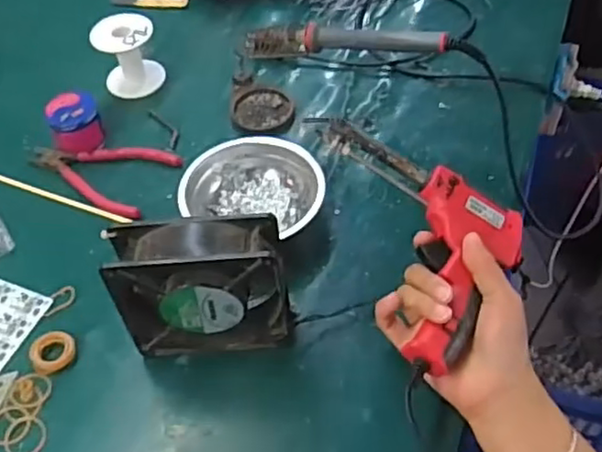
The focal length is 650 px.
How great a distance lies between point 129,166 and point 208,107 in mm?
112

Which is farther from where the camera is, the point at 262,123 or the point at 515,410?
the point at 262,123

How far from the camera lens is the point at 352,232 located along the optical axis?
58.6 cm

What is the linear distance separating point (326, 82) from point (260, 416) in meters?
0.39

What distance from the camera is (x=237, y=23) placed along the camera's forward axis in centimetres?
79.9

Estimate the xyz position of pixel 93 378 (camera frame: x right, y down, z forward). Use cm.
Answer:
(-16.3, 11.9, 50.6)

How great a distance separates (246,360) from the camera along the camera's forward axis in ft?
1.68

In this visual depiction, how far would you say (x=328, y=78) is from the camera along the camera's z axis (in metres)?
0.73

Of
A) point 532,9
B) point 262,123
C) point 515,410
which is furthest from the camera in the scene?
point 532,9

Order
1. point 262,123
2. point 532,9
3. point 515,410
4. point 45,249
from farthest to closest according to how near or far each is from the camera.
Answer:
point 532,9 > point 262,123 > point 45,249 > point 515,410

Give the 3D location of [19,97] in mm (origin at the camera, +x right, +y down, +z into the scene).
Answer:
(-314, -143, 719)

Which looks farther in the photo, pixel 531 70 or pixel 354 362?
pixel 531 70

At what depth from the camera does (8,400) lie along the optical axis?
496 millimetres

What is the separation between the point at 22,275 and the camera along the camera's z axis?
0.57m

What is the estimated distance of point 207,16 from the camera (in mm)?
804

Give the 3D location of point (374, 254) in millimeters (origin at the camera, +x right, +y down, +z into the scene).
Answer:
(64, 24, 562)

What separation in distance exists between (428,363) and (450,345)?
0.02 metres

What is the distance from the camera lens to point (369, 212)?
0.60m

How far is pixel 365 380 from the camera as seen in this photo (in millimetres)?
481

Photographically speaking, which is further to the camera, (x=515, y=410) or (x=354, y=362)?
(x=354, y=362)

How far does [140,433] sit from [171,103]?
0.37 m

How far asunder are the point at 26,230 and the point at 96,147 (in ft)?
0.38

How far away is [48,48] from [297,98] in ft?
1.04
